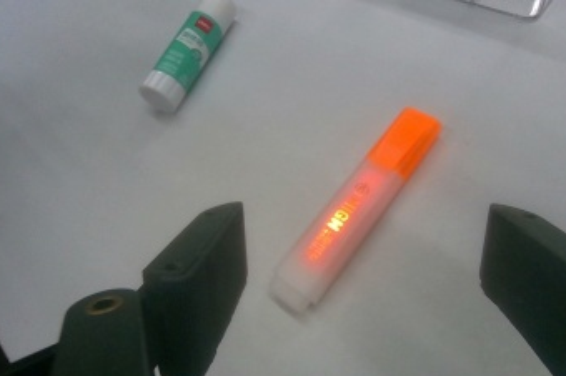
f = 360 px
Question: Confirm or deny: the orange highlighter at pixel <355, 206> is wider than 1 cm.
Options: Yes | No
Answer: Yes

Question: Actual length of the orange highlighter at pixel <355, 206>, please.
Options: 11.9 cm | 8.1 cm
Answer: 11.9 cm

Question: What depth does the camera see the orange highlighter at pixel <355, 206> at?
Options: 10.0 cm | 5.8 cm | 30.2 cm | 17.4 cm
Answer: 17.4 cm

